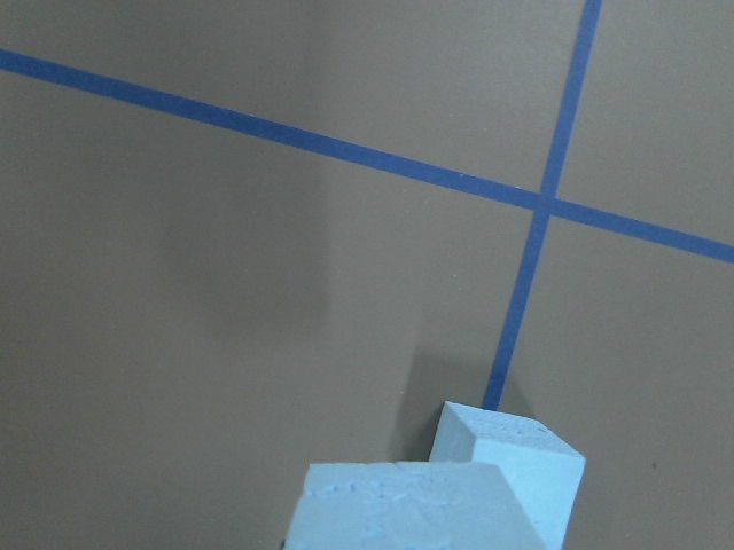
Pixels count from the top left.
**So how far away from us is the surface at (25, 478) in this picture (cm)? Number only.**
28.7

**Give me the depth of the surface at (80, 337). Report lengths in cm. Number only.**
28.5

**Now find how far the surface at (190, 292) is from the surface at (635, 102). Report lengths in cm. Number only.**
27.4

**How far is the surface at (226, 102) to the surface at (36, 321) (cm)? Number only.**
15.4

**Tell me the distance between the camera and the surface at (190, 292). Report lengths in cm. Number only.**
28.9

**Is the separation between the surface at (36, 321) and the camera under 10 centimeters?**
no

**Could you work out the distance between the surface at (80, 337) and the surface at (25, 478) (cm)? Number only.**
8.3

**How far is the surface at (226, 102) from where the picture was taken (cm)? Number only.**
28.4

